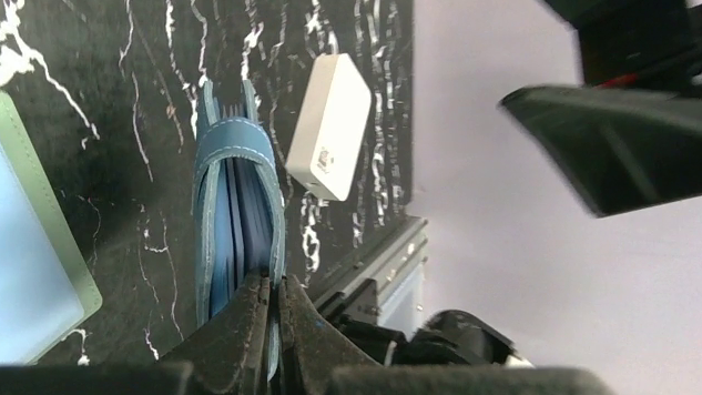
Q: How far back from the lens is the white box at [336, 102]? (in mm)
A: 375mm.
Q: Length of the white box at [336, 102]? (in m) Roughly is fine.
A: 0.11m.
